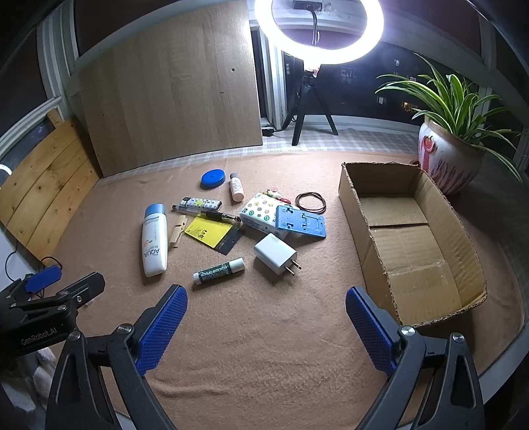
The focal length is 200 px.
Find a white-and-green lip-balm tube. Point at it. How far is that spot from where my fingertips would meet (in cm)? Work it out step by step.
Where the fingertips would meet: at (267, 286), depth ≈ 12.9 cm
White-and-green lip-balm tube: at (218, 270), depth ≈ 25.5 cm
Forward = object depth - fingertip depth = 25.5 - 12.9 = 12.6 cm
Right of the fingertips ≈ -6.2 cm
Down from the fingertips ≈ 1.6 cm
Total distance = √(forward² + right² + down²) = √(12.6² + (-6.2)² + 1.6²) = 14.1 cm
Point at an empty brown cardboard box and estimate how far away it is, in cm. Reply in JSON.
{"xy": [426, 284], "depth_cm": 21.1}
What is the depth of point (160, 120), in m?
0.433
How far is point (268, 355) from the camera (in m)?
0.195
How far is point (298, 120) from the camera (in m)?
0.445
